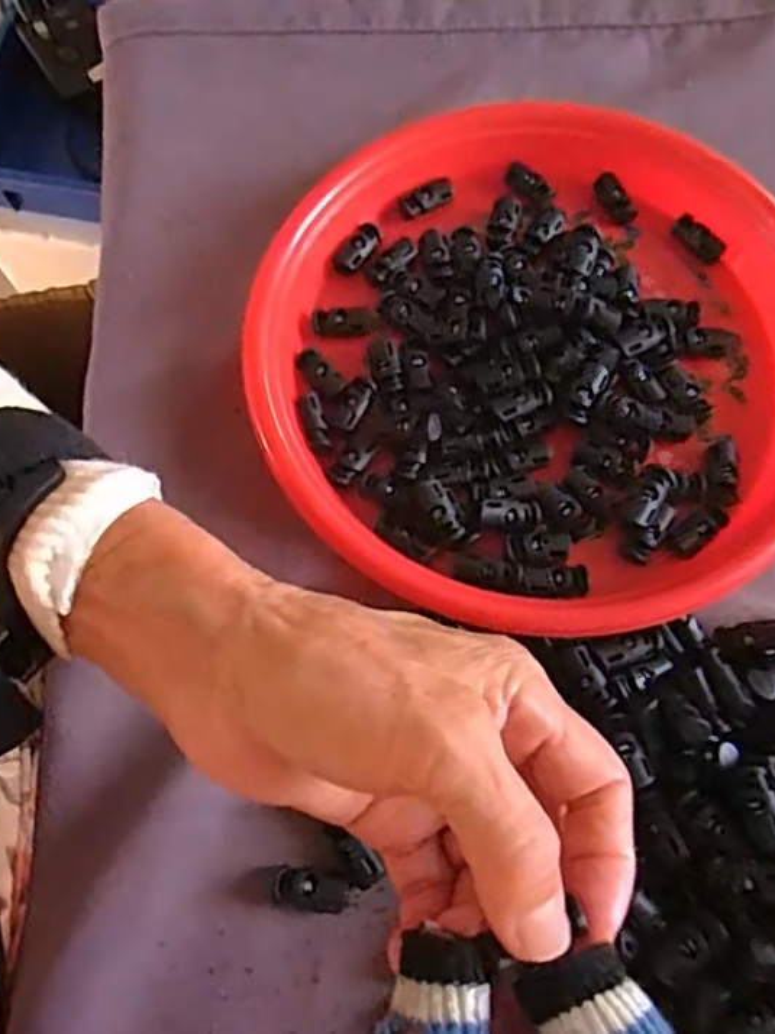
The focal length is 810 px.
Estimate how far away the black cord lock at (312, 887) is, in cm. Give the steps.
Opposite edges: (271, 886), (352, 895)
Physical span ≈ 3.0 cm
Apparent span = √((352 − 271)² + (895 − 886)²) = 81 px
Depth = focal length × physical span / apparent span = 810 × 3.0 / 81 = 30.0 cm
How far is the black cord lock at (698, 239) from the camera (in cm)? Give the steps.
Opposite edges: (675, 220), (720, 259)
Physical span ≈ 2.9 cm
Apparent span = √((720 − 675)² + (259 − 220)²) = 60 px
Depth = focal length × physical span / apparent span = 810 × 2.9 / 60 = 39.1 cm
